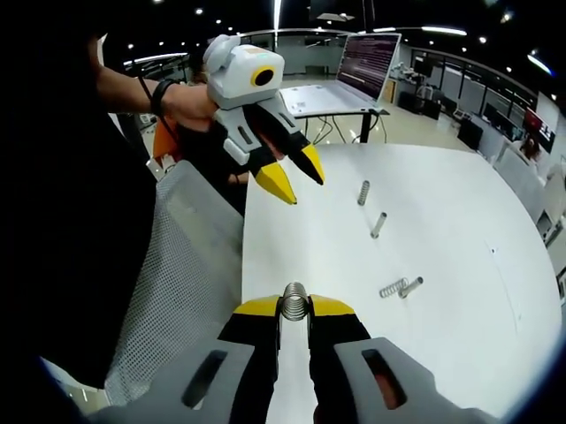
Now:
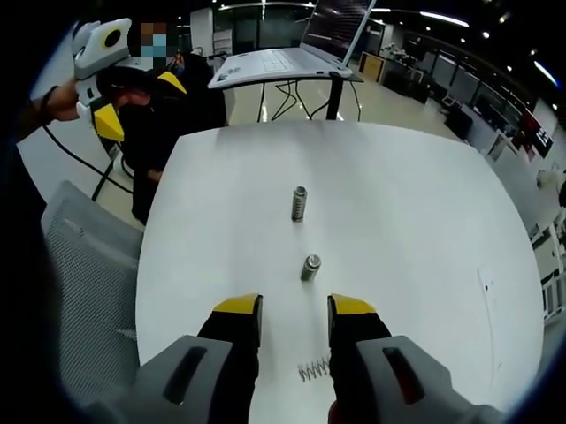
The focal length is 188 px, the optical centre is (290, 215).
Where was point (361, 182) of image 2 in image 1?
[395, 185]
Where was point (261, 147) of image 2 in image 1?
[325, 163]
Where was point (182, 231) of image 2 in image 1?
[283, 215]
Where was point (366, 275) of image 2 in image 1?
[408, 236]
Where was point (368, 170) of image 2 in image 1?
[399, 177]
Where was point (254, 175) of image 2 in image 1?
[326, 181]
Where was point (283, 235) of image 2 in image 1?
[355, 215]
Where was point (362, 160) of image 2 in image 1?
[394, 171]
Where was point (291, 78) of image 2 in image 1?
[344, 114]
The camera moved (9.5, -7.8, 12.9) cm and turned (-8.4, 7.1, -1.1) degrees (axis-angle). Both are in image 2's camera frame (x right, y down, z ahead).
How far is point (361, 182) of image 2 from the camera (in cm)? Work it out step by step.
In image 1: (395, 185)
Lens distortion: too large to triangulate
Depth ~ 30.3 cm
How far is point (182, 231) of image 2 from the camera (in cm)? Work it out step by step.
In image 1: (283, 215)
Lens distortion: too large to triangulate
Depth ~ 23.6 cm
